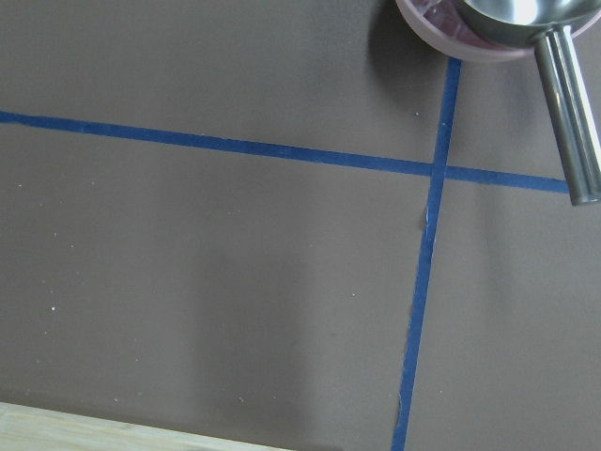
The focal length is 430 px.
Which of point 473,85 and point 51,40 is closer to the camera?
point 473,85

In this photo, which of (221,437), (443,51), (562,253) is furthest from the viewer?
(221,437)

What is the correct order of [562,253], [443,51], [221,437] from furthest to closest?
[221,437] > [562,253] > [443,51]

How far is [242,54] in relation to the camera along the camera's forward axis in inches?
13.68

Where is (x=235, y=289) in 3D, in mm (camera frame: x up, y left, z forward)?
(-53, 54, 352)

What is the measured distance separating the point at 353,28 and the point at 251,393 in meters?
0.30

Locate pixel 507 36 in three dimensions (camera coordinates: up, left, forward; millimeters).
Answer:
(105, -115, 242)

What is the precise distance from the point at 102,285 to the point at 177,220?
0.275ft

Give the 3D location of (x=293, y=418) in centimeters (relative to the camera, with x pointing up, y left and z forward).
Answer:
(-15.7, 0.7, 35.1)

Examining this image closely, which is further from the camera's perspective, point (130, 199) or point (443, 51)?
point (130, 199)

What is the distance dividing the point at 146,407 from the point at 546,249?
0.34 meters

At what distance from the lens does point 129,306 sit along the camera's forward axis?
1.177 feet

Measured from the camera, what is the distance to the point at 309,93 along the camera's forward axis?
1.130 feet

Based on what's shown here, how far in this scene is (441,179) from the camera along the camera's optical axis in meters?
0.34

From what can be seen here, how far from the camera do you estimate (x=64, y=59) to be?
0.36 metres

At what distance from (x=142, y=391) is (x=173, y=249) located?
0.397 ft

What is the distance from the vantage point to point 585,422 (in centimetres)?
33.5

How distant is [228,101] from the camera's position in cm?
34.9

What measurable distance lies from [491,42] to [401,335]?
21.7cm

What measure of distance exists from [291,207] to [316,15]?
0.15 meters

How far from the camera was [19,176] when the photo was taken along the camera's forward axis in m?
0.36

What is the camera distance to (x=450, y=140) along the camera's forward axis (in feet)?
1.11

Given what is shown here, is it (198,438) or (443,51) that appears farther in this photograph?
(198,438)
